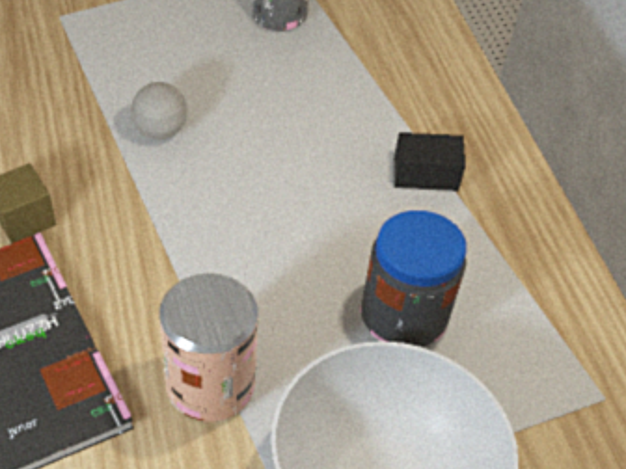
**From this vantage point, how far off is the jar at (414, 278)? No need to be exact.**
778 mm

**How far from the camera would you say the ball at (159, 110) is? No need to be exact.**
953 mm

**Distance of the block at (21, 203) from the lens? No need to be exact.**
870 mm

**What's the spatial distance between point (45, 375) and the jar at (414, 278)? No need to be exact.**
309 mm

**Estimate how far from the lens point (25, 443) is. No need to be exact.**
754 mm

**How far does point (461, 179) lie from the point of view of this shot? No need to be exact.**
960 mm

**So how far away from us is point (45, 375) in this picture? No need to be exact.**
796 mm

